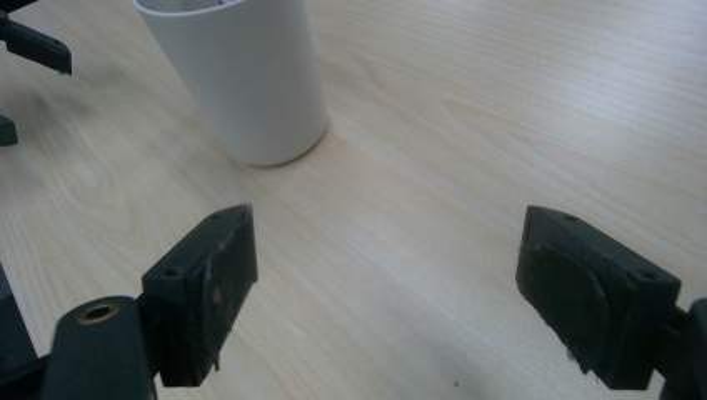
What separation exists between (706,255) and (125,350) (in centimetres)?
21.1

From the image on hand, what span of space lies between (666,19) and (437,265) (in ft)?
0.834

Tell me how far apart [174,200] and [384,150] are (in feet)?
0.425

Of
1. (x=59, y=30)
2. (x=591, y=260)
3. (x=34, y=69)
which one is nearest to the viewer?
(x=591, y=260)

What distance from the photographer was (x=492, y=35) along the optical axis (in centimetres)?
27.1

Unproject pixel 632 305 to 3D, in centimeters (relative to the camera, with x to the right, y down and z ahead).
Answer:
(5.0, 1.9, 6.4)

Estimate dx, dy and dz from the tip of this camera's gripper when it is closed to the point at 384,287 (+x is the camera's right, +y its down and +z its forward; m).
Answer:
(0.006, 0.034, 0.054)

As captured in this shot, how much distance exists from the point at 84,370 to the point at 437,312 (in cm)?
13.3

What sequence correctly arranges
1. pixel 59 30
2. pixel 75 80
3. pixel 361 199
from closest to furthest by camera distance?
pixel 361 199
pixel 75 80
pixel 59 30

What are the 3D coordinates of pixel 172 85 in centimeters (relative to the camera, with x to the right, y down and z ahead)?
(-14.6, -9.2, 29.2)

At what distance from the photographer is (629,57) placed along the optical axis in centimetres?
23.5

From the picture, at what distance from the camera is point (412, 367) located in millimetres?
145

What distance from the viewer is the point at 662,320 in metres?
0.064

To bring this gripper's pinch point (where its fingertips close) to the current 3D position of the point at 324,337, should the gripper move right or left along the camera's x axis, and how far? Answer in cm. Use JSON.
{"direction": "left", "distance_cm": 2.1}

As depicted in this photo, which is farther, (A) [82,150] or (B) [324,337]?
(A) [82,150]

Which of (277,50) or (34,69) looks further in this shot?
(34,69)

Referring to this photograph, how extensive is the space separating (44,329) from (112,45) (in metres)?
0.285

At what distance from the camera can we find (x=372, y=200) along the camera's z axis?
0.197 metres

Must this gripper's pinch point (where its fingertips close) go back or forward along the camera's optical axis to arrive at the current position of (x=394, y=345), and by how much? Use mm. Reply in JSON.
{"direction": "forward", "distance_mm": 39}

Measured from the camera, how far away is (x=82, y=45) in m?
0.359

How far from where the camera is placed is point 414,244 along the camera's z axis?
178 millimetres

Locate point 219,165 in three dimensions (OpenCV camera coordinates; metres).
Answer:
(-0.084, -0.021, 0.229)

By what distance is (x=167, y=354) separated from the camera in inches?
2.65

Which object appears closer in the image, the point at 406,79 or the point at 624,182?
the point at 624,182

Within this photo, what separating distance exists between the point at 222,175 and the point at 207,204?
0.84 inches

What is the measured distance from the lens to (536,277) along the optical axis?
0.293 feet

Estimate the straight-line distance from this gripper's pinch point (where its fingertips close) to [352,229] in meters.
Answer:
0.076
